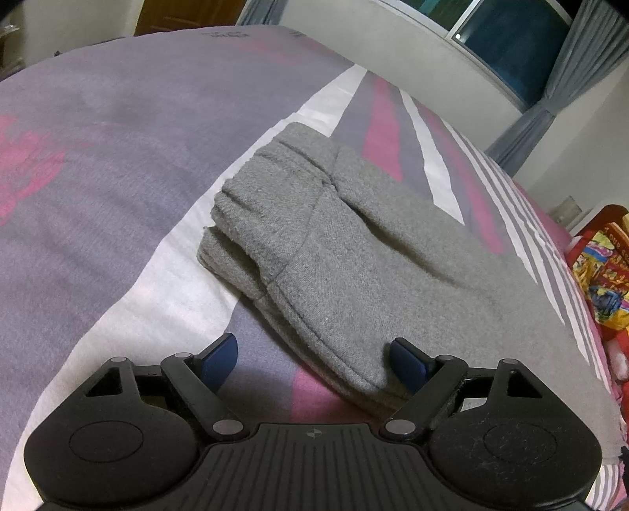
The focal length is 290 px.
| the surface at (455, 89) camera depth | 1426 mm. |
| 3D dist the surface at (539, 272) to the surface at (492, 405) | 497 mm. |
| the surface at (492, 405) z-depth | 61 mm. |
